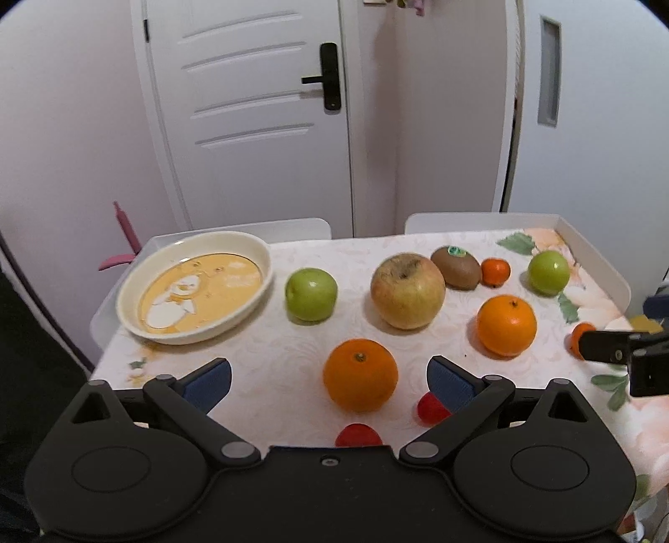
If a curtain were drawn across the photo starting from the left edge, would the pink handle at x=127, y=232 be hidden before the centre is?
Yes
Turning the picture 90 degrees anticlockwise into portrait, which half would hold the kiwi at x=455, y=267, the top or bottom?
Top
After the pink handle at x=127, y=232 and the white door at x=250, y=104 trade places, the white door at x=250, y=104 ends up on which side of where it started in the image, right or left?
Left
Starting your eye at the white door at x=250, y=104 in the image and moving it to the large yellowish apple at x=407, y=290, does your gaze move left or right?
Right
Suppose the robot picks up the green apple at x=310, y=293, then the kiwi at x=455, y=267. Which way does its hand move between the picks, right or left?
Right
